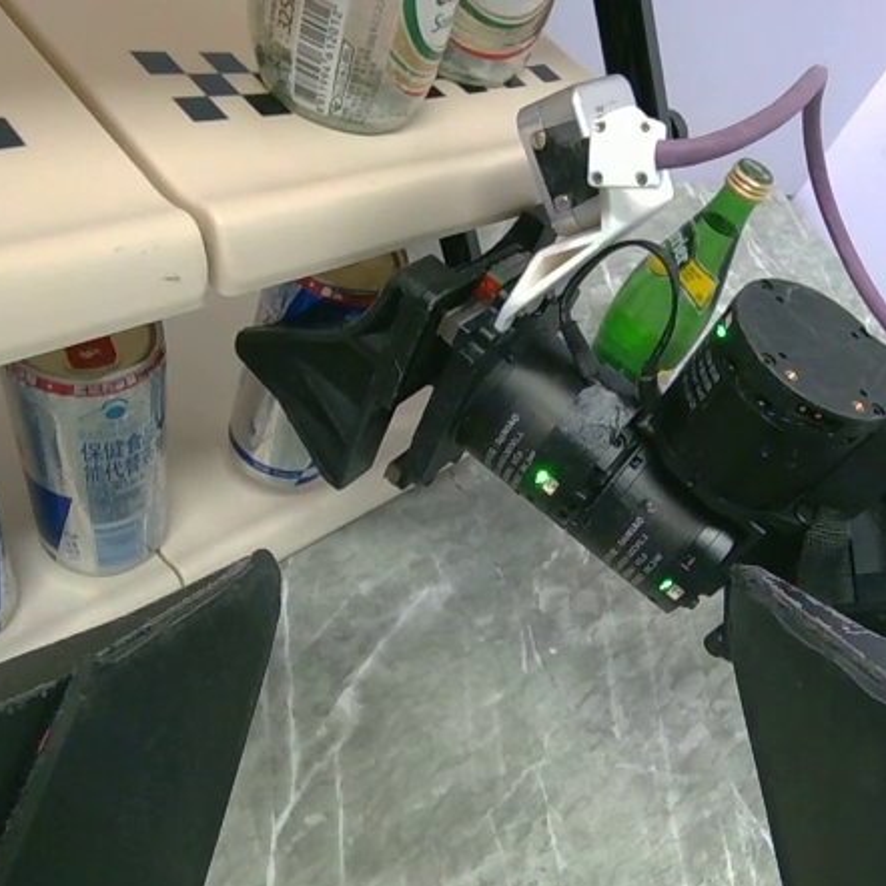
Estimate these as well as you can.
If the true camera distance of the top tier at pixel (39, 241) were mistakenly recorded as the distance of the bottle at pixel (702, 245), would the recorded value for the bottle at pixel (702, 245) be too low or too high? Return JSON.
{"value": "too low"}

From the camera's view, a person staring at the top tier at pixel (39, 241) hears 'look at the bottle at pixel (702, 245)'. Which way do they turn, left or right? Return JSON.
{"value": "right"}

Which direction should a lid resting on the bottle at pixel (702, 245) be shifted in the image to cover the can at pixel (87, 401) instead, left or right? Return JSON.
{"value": "left"}

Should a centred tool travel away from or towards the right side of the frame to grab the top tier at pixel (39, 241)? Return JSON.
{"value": "away from"}

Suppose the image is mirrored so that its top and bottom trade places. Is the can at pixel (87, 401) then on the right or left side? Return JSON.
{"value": "left"}

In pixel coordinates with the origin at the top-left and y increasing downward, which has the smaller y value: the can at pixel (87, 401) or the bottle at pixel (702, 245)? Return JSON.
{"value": "the bottle"}

